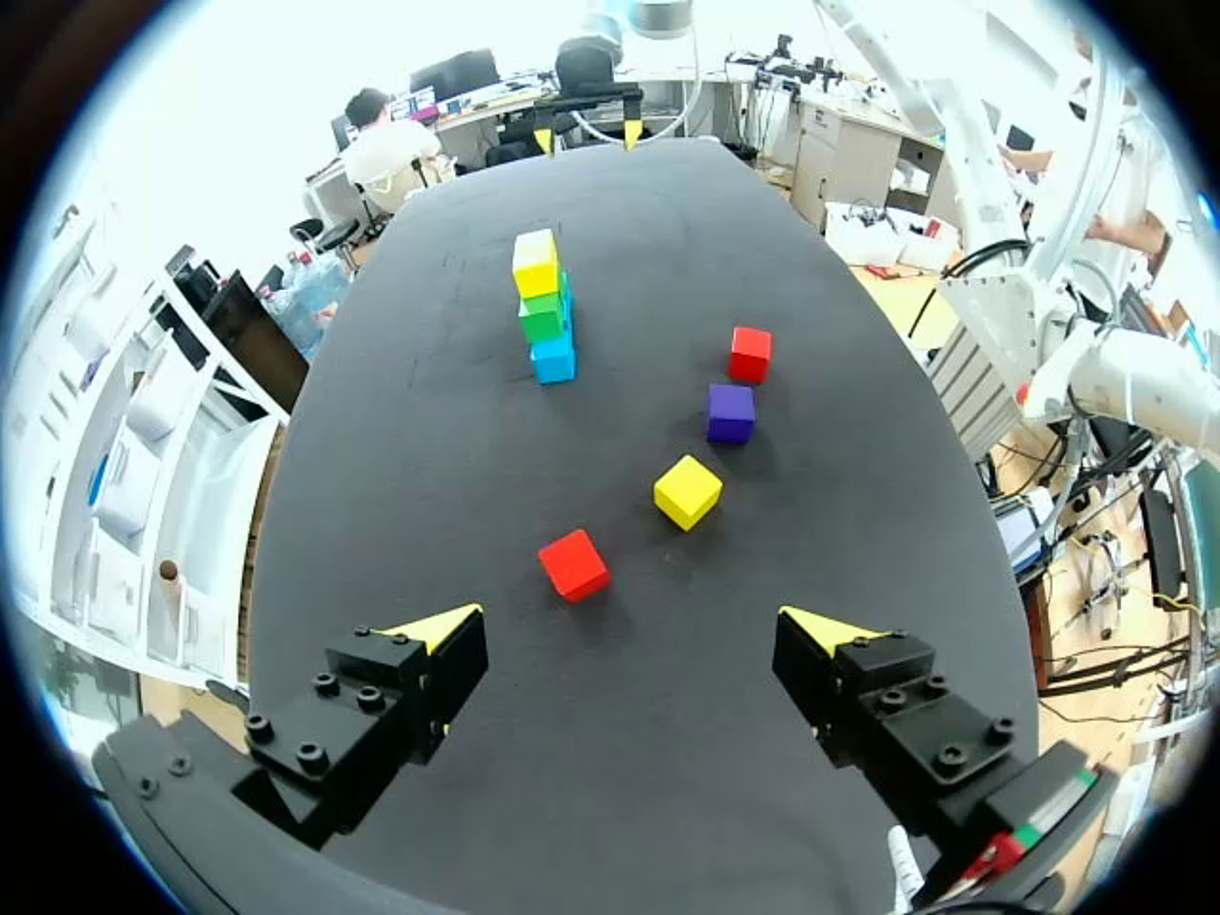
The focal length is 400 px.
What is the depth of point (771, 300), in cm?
36.2
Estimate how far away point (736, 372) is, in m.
0.309
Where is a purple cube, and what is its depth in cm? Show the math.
Location: (731, 401)
Edge pixels: (731, 386), (731, 441)
Apparent size = 441 - 386 = 55 px
Actual size: about 3.9 cm
Depth = focal length * actual size / apparent size = 400 * 3.9 / 55 = 28.4 cm
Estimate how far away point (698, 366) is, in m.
0.324
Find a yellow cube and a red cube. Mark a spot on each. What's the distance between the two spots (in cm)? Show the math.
Yellow cube: at (683, 494), depth: about 23.9 cm
Red cube: at (578, 572), depth: about 22.0 cm
Offset across the image: about 7.5 cm
Depth offset = 23.9 - 22.0 = 1.9 cm
Straight-line distance = sqrt(offset across the image^2 + depth offset^2) = sqrt(7.5^2 + 1.9^2) = 7.7 cm
